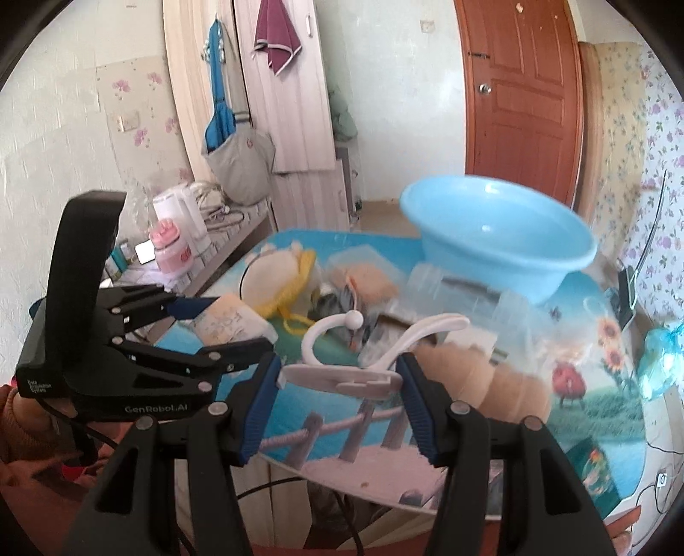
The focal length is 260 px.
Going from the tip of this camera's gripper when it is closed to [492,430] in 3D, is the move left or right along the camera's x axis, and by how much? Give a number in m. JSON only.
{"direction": "right", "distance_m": 0.049}

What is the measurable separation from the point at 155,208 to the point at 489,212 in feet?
2.604

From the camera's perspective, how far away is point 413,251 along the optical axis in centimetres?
36.1

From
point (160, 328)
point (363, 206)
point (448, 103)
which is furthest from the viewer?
point (363, 206)

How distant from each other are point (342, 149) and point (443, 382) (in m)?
1.398

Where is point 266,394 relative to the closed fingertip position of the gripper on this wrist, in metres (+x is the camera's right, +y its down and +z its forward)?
(-0.029, 0.004, -0.036)

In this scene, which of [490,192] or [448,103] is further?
[448,103]

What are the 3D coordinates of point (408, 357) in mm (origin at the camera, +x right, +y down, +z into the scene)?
(31, 30, 110)

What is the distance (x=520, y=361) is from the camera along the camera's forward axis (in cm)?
18.5

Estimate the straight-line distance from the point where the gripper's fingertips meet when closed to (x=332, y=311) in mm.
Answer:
120

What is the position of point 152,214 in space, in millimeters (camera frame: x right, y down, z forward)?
(-727, -290, 807)

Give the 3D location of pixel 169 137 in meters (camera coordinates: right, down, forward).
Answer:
(-0.759, -0.677, 0.848)

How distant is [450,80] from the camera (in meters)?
1.040

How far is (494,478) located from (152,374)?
0.220 meters

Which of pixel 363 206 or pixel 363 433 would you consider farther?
pixel 363 206

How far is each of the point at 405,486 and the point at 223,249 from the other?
2.739ft

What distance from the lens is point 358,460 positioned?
0.157 meters

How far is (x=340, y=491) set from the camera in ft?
0.462

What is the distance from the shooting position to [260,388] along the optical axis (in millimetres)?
89

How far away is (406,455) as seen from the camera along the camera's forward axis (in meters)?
0.155

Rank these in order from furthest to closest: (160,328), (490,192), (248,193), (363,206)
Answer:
1. (363,206)
2. (248,193)
3. (160,328)
4. (490,192)

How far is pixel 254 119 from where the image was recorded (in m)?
0.841

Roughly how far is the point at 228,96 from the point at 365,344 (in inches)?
40.79

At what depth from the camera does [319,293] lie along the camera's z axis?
264 millimetres

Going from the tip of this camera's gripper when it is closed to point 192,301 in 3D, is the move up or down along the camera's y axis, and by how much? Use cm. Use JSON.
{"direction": "up", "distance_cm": 2.7}

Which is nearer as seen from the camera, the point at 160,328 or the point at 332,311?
the point at 332,311

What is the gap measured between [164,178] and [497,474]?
4.285 ft
